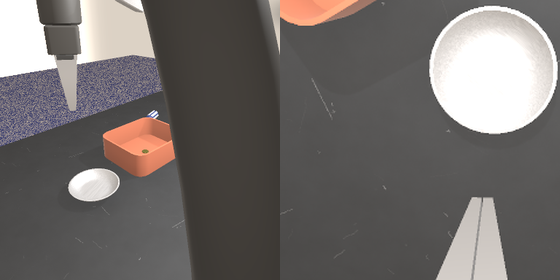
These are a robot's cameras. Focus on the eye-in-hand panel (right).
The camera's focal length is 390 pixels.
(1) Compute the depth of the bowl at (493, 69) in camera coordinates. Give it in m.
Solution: 0.346 metres
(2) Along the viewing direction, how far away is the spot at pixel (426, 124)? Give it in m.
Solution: 0.387 metres
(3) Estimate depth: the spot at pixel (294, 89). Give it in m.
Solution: 0.402 metres
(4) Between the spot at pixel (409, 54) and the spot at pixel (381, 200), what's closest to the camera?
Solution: the spot at pixel (409, 54)
